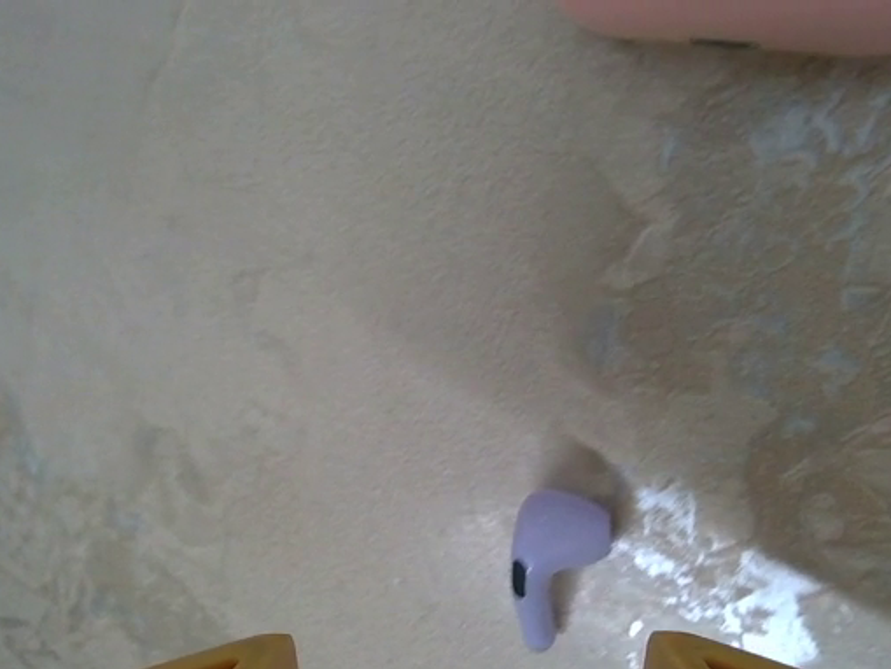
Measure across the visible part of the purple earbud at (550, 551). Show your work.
Real size ≈ 2.3 cm
Opposite edges: (517, 607), (584, 498)
Apparent size = √((584 - 517)² + (607 - 498)²) = 128 px
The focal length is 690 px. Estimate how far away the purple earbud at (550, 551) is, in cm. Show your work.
Depth = focal length · real size / apparent size = 690 · 2.3 / 128 = 12.4 cm
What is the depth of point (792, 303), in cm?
9.9
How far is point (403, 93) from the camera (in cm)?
12.4
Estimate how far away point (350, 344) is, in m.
0.143
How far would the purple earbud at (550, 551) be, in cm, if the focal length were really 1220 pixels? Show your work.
Depth = focal length · real size / apparent size = 1220 · 2.3 / 128 = 21.9 cm
